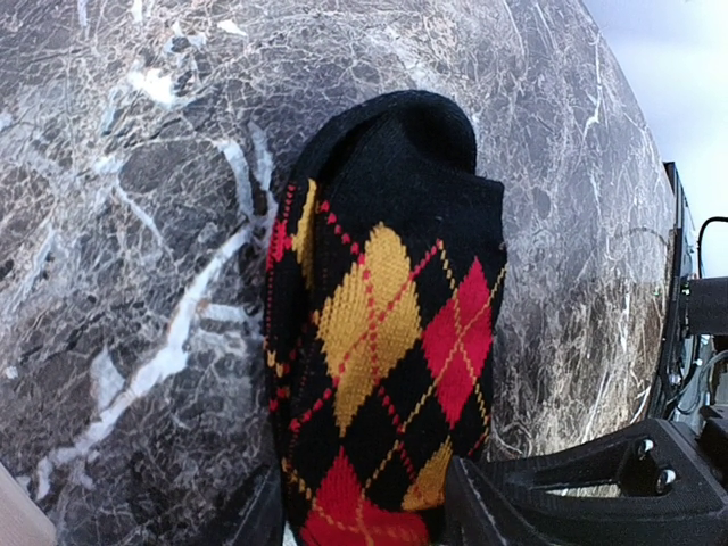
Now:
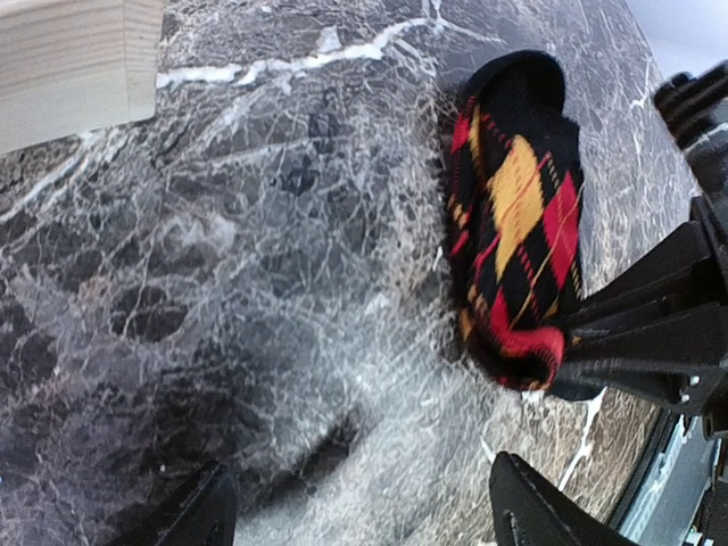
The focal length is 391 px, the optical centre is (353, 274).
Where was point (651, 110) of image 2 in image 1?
[607, 116]
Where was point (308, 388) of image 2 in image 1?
out of view
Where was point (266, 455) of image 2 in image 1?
out of view
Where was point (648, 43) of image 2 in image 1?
[593, 16]
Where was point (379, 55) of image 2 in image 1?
[182, 360]
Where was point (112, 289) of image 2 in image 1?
out of view
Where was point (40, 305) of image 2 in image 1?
out of view
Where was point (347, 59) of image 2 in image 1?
[140, 399]
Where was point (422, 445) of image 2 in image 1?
out of view
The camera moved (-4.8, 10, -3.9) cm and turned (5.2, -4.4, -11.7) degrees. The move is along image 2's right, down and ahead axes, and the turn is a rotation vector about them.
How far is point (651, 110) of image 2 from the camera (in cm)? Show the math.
Same point in image 1: (607, 116)
Lens distortion: too large to triangulate
Depth by eye ≈ 27.9 cm
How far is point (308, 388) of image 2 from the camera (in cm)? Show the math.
Same point in image 1: out of view, so can't triangulate
Depth by eye ≈ 10.9 cm
